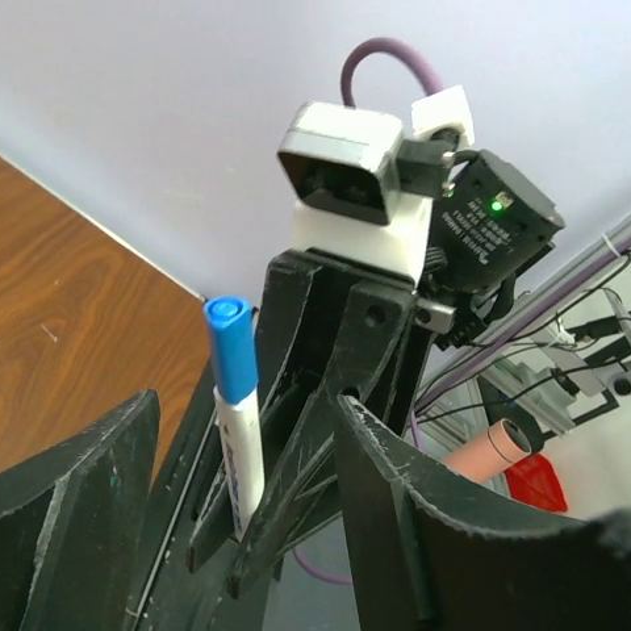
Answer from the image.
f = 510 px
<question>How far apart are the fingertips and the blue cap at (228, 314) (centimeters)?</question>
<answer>about 3.3 cm</answer>
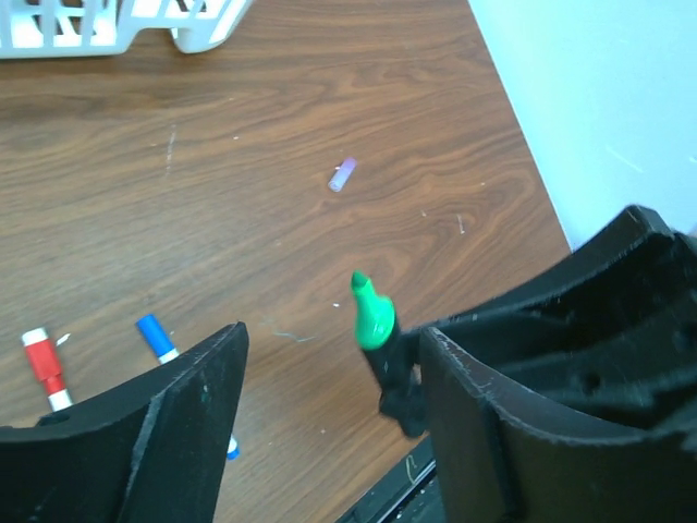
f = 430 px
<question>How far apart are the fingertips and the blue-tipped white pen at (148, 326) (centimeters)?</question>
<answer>about 20.5 cm</answer>
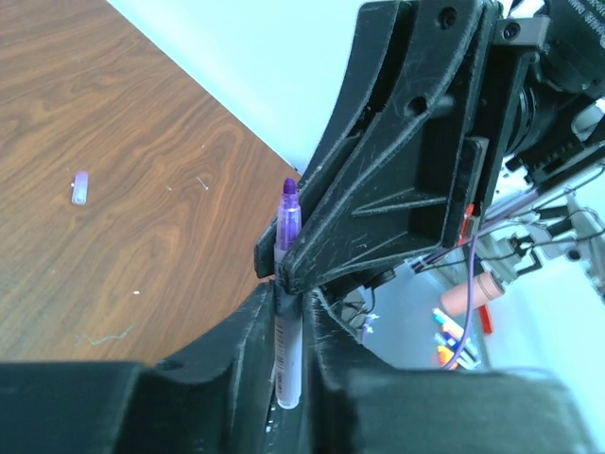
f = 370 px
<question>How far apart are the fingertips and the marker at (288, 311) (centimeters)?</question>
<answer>about 1.2 cm</answer>
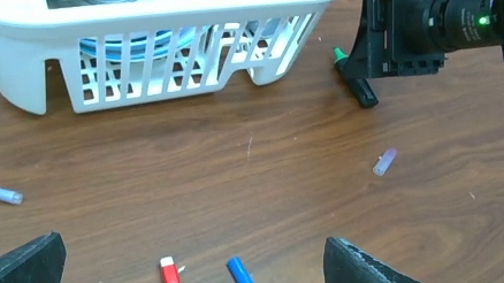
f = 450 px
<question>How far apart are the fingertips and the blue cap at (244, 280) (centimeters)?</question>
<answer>about 27.9 cm</answer>
